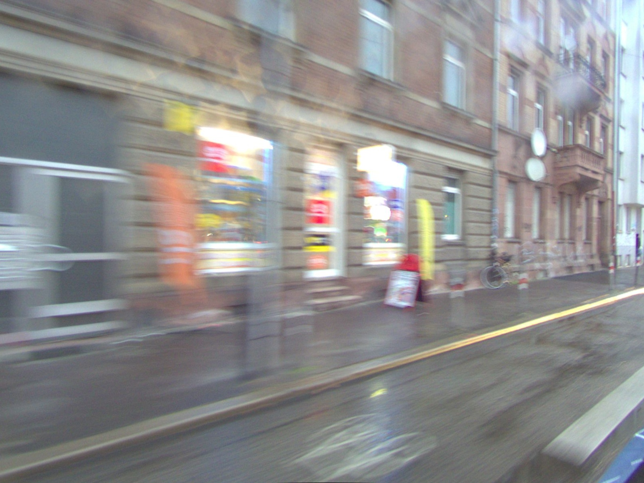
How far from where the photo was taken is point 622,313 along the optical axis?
27.5 ft

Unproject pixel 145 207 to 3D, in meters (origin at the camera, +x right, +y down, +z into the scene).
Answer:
(-2.57, -0.47, 5.85)

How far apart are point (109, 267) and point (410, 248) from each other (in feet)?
21.8

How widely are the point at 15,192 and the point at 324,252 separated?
525 cm

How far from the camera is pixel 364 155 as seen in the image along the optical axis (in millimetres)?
8461

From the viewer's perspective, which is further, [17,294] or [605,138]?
[605,138]

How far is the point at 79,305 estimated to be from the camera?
557 cm

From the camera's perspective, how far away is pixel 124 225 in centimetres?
590

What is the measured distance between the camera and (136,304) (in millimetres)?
5746

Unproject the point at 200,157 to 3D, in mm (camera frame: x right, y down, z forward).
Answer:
(-1931, -1292, 6368)

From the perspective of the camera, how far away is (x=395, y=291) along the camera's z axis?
8.42 metres

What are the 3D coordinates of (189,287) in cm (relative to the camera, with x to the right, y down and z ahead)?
(-191, 64, 583)

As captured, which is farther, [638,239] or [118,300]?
[638,239]

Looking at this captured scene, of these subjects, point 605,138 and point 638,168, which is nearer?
point 605,138

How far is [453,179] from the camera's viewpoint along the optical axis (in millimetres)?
11566

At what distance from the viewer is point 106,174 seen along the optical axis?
5.77 metres

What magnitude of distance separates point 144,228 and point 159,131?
1.40 meters

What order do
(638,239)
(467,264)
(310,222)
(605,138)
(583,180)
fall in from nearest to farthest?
1. (310,222)
2. (467,264)
3. (583,180)
4. (605,138)
5. (638,239)

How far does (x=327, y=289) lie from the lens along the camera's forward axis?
8171 millimetres

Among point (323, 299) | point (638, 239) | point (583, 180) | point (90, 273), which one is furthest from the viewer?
point (638, 239)

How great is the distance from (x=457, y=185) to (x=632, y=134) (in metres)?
16.7

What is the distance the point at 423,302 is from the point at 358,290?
1.52 meters

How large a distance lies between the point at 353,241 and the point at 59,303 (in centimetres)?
528
